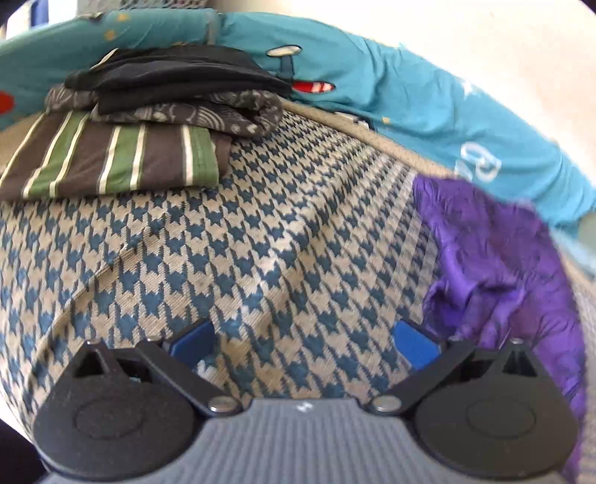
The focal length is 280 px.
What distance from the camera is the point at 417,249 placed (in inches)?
10.24

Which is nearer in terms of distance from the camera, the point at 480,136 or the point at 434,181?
the point at 434,181

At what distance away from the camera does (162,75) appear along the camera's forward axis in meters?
0.217

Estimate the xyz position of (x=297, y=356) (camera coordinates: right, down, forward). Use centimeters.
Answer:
(-0.4, 5.9, 15.6)

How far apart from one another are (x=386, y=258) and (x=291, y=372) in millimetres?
137

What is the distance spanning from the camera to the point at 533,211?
309mm

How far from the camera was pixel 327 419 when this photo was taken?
5.5 cm

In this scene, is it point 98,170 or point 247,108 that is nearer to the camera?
point 98,170

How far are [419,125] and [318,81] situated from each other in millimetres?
193

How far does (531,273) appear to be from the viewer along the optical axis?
0.216 meters

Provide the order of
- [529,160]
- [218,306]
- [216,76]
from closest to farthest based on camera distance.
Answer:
[218,306] < [216,76] < [529,160]

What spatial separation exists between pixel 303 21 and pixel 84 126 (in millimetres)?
425

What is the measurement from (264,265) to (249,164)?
136 millimetres

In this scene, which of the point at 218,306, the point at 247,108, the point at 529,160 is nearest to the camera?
the point at 218,306

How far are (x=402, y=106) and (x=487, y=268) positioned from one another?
0.332m

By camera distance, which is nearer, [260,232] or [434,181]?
[260,232]

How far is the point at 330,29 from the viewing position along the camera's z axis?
1.232 feet

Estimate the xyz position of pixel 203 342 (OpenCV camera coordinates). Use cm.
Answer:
(-4.8, 4.1, 12.1)

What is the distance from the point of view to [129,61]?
22.4cm

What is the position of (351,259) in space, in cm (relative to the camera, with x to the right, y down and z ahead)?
(3.9, 0.3, 22.8)

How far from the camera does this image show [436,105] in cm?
36.1

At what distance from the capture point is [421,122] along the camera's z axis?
14.92 inches

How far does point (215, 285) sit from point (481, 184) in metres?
0.431
